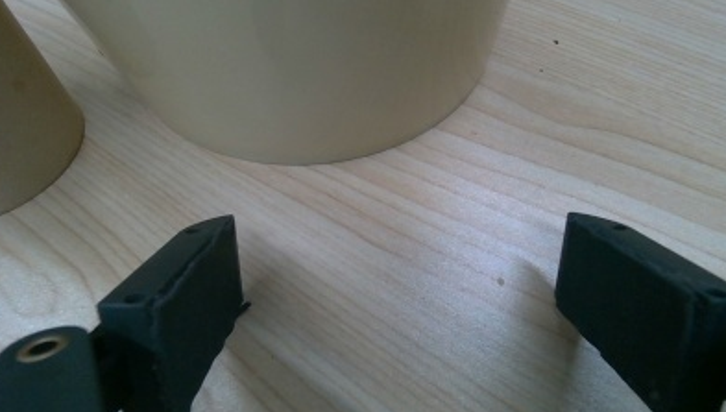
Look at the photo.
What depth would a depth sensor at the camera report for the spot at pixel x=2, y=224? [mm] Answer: around 112 mm
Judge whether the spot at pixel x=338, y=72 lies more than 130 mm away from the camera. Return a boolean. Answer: false
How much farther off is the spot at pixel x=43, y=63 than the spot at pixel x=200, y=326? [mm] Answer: around 46 mm
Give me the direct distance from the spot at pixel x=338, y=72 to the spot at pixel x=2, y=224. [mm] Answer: around 104 mm
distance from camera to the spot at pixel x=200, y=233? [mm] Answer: around 77 mm
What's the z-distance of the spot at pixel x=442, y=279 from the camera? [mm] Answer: around 104 mm
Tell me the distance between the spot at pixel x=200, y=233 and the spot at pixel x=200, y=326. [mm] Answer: around 18 mm
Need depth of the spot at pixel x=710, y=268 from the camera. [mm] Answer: around 105 mm
